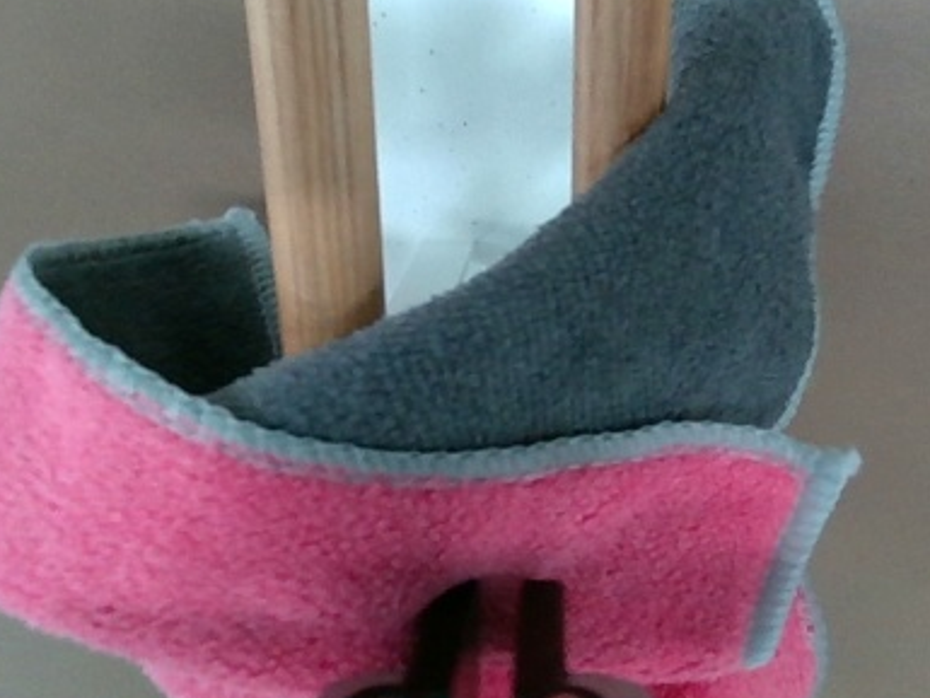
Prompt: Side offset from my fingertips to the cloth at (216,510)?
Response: left: 1.2 in

